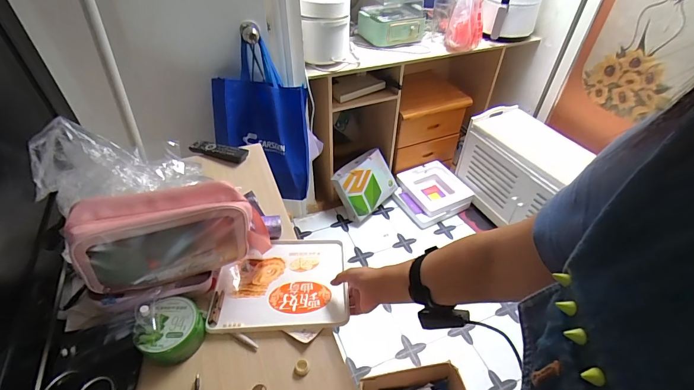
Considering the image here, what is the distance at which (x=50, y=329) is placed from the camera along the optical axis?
55.7cm

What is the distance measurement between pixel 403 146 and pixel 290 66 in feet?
2.290

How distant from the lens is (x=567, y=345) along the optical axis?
7.73 inches

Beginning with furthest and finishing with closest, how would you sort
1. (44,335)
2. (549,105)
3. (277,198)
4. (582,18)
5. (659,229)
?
(549,105), (582,18), (277,198), (44,335), (659,229)

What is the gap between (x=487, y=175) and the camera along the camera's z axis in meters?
1.642

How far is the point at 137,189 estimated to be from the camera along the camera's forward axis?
2.066ft

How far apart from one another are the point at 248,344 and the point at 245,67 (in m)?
1.027

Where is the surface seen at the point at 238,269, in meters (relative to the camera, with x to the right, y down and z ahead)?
(-0.214, 0.148, 0.694)

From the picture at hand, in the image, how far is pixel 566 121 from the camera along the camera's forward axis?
67.41 inches

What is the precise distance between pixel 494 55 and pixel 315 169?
3.183ft

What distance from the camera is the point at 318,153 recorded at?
150.4 cm

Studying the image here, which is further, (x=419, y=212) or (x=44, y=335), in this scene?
(x=419, y=212)

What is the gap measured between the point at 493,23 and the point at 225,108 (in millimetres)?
1125

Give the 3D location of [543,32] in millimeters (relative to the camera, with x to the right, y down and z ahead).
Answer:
(854, -710, 1531)

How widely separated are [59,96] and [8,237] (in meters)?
0.377

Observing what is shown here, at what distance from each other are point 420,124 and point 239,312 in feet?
4.278

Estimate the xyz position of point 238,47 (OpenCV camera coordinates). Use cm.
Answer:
(-41.4, -56.4, 134.3)

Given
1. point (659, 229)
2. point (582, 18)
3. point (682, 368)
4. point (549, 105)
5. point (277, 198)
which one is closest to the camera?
point (682, 368)

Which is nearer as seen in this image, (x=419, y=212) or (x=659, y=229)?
(x=659, y=229)

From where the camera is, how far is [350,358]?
127.7 centimetres

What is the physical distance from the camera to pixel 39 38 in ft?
3.442

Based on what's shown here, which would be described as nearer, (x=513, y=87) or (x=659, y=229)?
(x=659, y=229)

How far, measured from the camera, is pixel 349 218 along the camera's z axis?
175.5 centimetres
